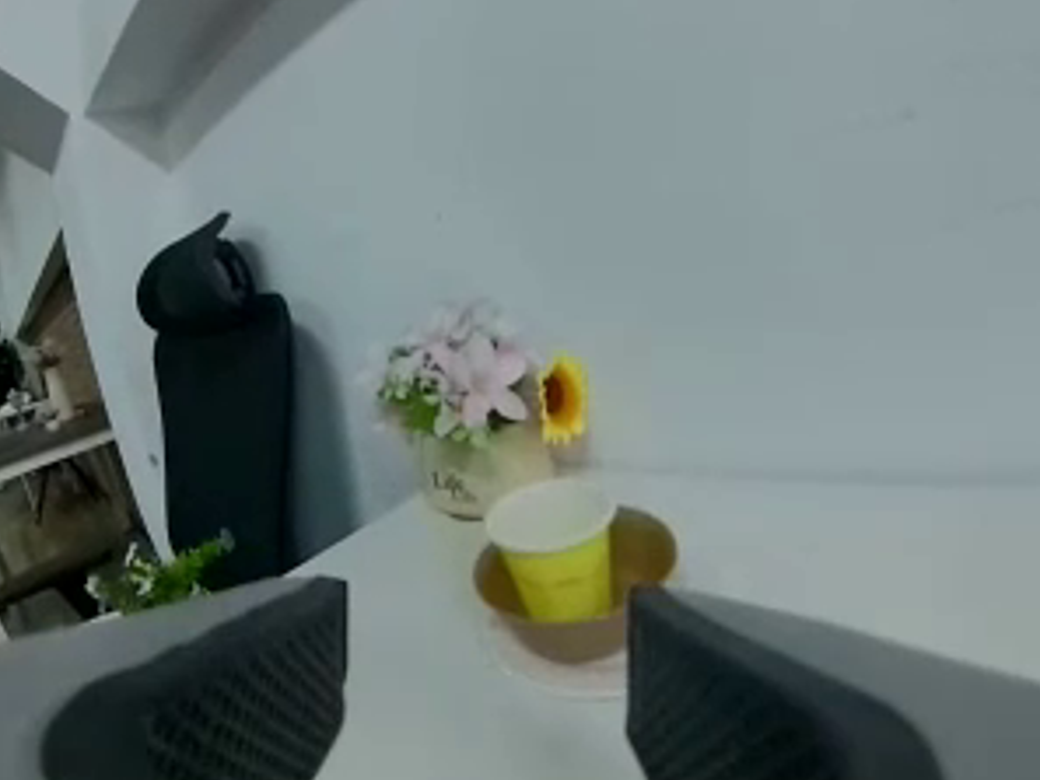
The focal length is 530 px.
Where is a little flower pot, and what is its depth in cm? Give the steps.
Position in the image: (463, 480)
Opposite edges: (420, 483), (551, 462)
Apparent size = sqrt((551 - 420)^2 + (483 - 462)^2) = 133 px
Physical size: about 12.4 cm
Distance from the camera = focal length * physical size / apparent size = 530 * 12.4 / 133 = 49.4 cm
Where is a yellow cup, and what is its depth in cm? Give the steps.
Position in the image: (572, 582)
Opposite edges: (502, 550), (607, 550)
Apparent size = 607 - 502 = 105 px
Physical size: about 5.6 cm
Distance from the camera = focal length * physical size / apparent size = 530 * 5.6 / 105 = 28.3 cm
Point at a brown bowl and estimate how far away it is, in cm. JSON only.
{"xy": [642, 550], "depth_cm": 29.3}
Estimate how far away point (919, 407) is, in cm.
31.6
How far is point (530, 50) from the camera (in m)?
0.440
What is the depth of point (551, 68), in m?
0.433
